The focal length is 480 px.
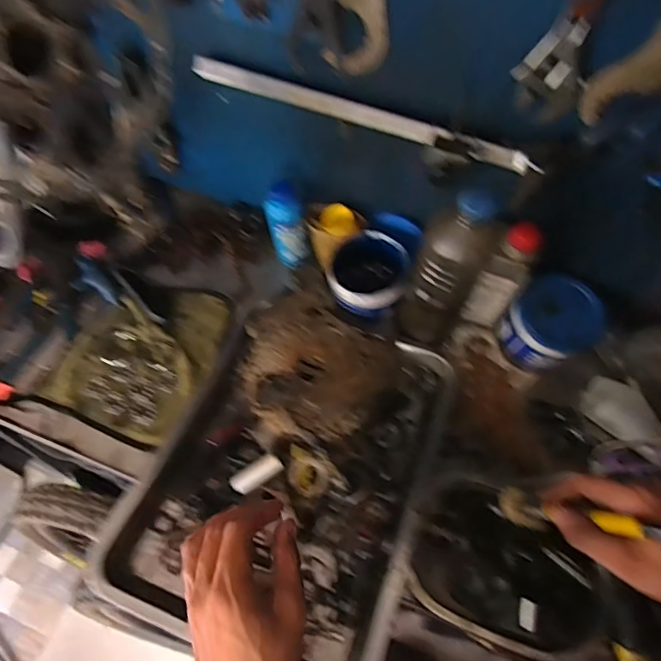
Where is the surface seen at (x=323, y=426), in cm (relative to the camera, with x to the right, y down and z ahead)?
(-0.9, 11.6, 58.0)

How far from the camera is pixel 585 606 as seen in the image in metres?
0.509

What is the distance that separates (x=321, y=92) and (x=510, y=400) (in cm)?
44.4

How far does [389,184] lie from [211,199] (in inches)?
12.76

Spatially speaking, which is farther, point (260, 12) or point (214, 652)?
point (260, 12)

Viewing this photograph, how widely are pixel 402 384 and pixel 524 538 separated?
221 millimetres

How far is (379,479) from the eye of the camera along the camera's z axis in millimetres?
552

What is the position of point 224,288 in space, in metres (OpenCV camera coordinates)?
(-0.159, -0.063, 0.719)

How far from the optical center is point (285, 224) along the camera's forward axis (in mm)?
642

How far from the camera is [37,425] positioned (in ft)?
2.010

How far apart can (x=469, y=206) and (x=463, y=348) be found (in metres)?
0.271

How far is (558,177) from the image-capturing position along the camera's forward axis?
49.9 centimetres

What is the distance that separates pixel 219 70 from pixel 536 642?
0.693 m

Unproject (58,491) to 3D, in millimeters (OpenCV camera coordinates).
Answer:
(-444, 263, 787)

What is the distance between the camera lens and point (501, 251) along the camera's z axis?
1.809 ft

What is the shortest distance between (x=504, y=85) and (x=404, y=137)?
0.109m

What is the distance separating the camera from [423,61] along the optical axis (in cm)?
46.1

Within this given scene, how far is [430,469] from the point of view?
564 millimetres

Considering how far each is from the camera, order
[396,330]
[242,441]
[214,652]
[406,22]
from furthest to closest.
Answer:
1. [396,330]
2. [242,441]
3. [406,22]
4. [214,652]

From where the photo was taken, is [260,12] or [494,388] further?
[494,388]

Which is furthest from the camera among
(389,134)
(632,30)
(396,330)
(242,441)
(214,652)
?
(396,330)

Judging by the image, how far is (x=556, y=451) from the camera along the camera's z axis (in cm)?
60.4

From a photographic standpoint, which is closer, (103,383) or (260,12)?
(260,12)
